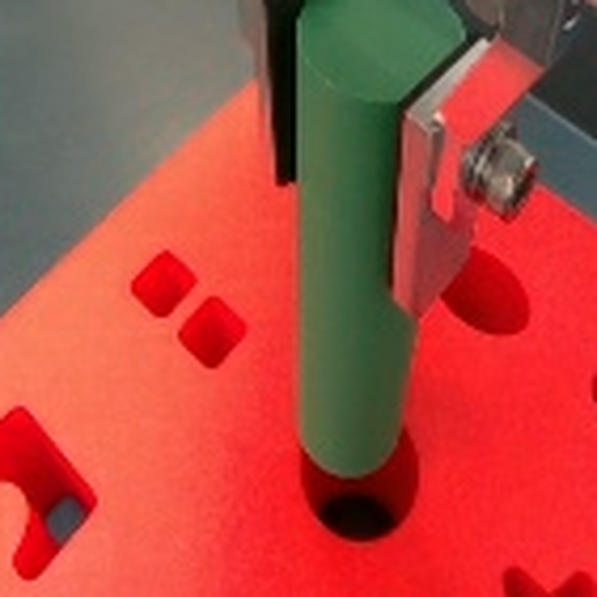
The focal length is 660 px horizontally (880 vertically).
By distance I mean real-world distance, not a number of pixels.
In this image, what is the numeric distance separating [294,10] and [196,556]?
0.116m

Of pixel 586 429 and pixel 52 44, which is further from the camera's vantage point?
pixel 52 44

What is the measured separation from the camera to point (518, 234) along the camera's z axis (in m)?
0.242

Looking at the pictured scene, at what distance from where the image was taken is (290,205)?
0.827ft

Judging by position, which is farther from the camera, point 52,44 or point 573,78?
point 52,44

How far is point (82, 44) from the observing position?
1.255 ft

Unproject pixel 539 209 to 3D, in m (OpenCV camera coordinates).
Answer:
(0.092, -0.025, 0.247)

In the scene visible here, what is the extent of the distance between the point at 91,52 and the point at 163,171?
0.485 ft

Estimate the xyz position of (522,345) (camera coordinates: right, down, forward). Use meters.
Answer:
(0.076, 0.012, 0.219)

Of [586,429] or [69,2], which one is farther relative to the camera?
[69,2]

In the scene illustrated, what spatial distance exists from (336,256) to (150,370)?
9.9cm

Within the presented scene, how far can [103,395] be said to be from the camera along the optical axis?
21.5 cm

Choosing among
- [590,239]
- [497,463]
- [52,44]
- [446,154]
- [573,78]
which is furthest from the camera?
[52,44]

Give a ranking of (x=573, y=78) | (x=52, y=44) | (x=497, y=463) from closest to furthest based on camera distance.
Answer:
(x=497, y=463), (x=573, y=78), (x=52, y=44)

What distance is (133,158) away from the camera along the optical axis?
33.8 centimetres

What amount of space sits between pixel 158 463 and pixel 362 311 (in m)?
0.086

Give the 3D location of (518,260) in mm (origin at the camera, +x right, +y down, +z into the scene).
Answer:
(80, -10, 236)

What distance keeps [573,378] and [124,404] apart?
0.146 meters

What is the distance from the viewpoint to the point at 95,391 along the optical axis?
0.709 feet

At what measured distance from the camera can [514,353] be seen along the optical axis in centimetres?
21.7

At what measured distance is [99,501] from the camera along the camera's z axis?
19.8 cm

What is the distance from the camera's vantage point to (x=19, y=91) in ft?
1.199

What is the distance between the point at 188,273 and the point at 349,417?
0.091 metres
